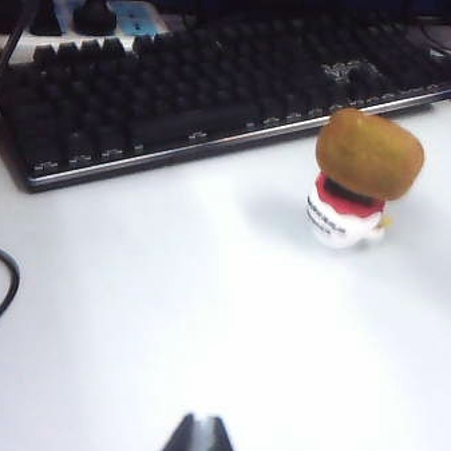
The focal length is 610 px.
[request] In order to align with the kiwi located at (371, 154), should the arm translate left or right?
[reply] right
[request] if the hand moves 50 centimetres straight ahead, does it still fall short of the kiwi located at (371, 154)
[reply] No.
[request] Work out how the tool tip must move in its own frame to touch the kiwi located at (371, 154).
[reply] Right 7.6 centimetres; down 9.2 centimetres; forward 28.3 centimetres.
